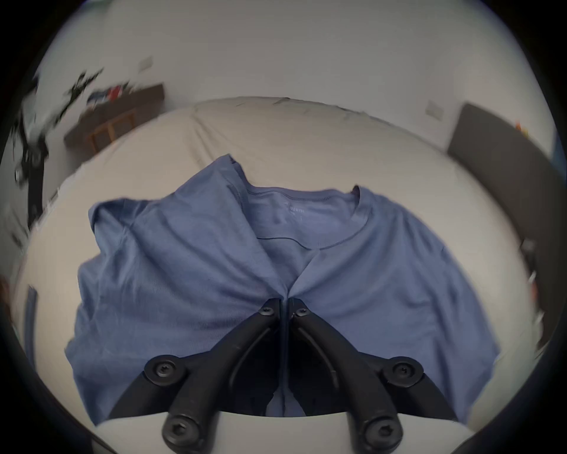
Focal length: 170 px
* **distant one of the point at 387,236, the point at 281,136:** The point at 281,136.
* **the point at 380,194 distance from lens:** 22 cm.
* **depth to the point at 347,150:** 32 cm.
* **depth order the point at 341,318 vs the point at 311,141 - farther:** The point at 311,141.
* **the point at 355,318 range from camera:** 11 cm.
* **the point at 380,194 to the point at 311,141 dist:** 20 cm.
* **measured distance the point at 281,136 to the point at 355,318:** 36 cm.
